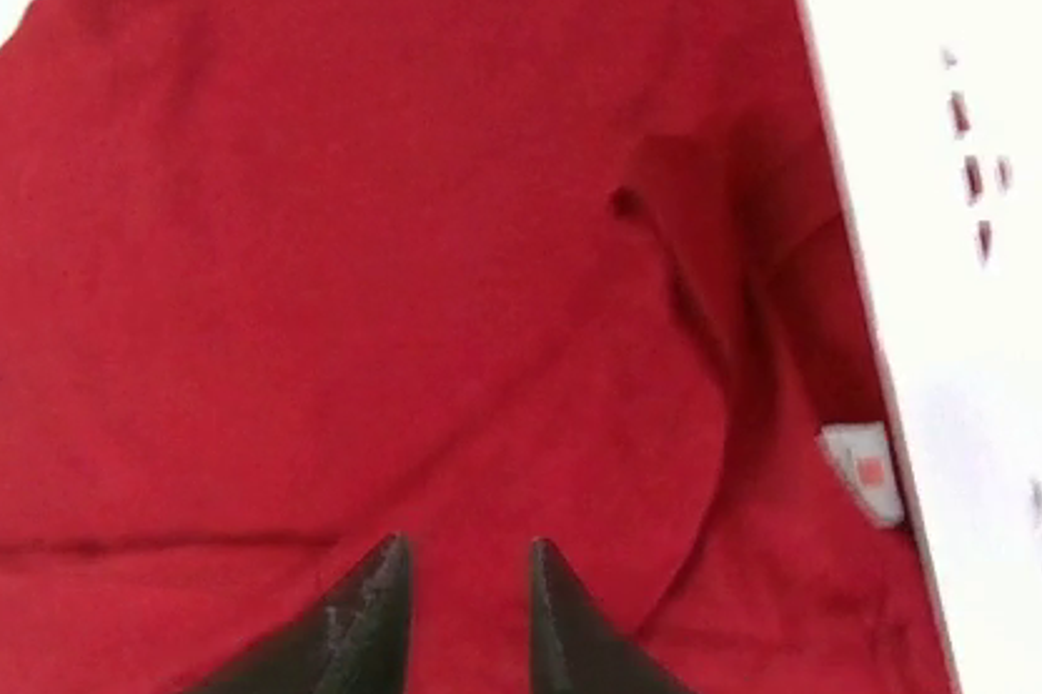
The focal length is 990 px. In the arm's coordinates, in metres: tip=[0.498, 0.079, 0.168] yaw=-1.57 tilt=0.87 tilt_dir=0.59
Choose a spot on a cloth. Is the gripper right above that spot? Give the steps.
Cloth: at (392, 196)
Spot straight below the gripper: (783, 425)
Offset right in the picture ≈ -0.136 m
Offset up in the picture ≈ 0.065 m
Picture right, in the arm's axes = (cos(yaw), sin(yaw)) = (cos(-1.57), sin(-1.57)) = (0.001, -1.000)
Picture up, in the arm's axes = (-sin(yaw), cos(yaw)) = (1.000, 0.001)
Move = offset right * picture right + offset up * picture up = -0.136 * (0.001, -1.000) + 0.065 * (1.000, 0.001) = (0.065, 0.136) m
Target = tip + move = (0.498, 0.079) + (0.065, 0.136) = (0.563, 0.215) m
Length of the move = sqrt(0.065^2 + 0.136^2) = 0.151 m
Lined up (within 0.02 m)? 0.151 >= 0.02, so no
